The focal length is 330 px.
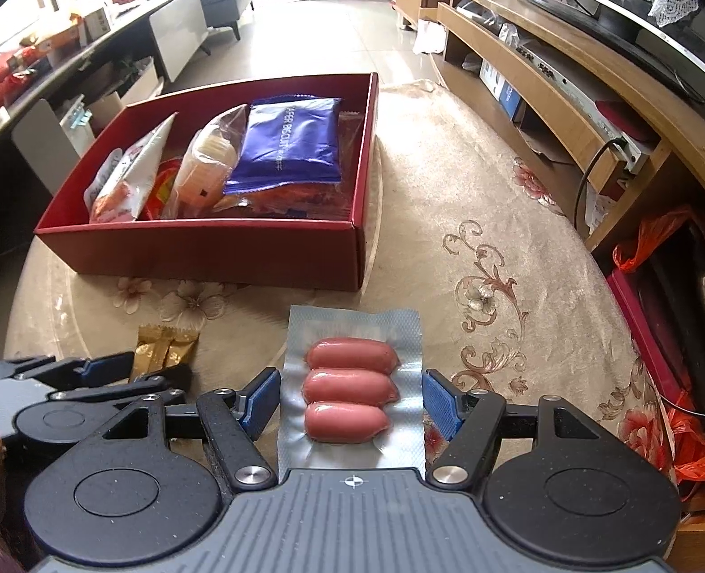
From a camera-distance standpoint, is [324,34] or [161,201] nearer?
[161,201]

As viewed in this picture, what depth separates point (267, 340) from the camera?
0.204 metres

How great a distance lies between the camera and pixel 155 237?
18.0 centimetres

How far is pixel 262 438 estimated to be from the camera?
0.572 ft

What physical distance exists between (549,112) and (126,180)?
18.73 inches

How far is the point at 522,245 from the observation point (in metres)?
0.232

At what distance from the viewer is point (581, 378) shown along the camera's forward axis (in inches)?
7.19

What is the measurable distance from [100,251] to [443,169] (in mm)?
287

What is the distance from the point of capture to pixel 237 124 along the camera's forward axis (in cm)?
23.6

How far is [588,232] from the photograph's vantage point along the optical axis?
0.427 metres

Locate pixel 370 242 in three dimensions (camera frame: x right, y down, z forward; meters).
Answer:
(0.012, -0.032, 0.237)

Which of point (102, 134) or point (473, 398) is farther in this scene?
point (102, 134)

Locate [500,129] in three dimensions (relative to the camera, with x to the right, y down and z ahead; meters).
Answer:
(0.284, -0.306, 0.555)

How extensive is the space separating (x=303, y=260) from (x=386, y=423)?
104 mm

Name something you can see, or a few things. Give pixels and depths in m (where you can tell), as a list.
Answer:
- gold packet (164, 350): 0.185 m
- wooden TV stand (535, 91): 0.359 m
- beige flowered cloth (489, 274): 0.222 m
- orange bag (646, 242)

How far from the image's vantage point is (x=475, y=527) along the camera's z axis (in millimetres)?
40

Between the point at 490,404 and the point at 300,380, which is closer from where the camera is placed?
the point at 490,404

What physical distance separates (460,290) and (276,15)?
2.111 metres
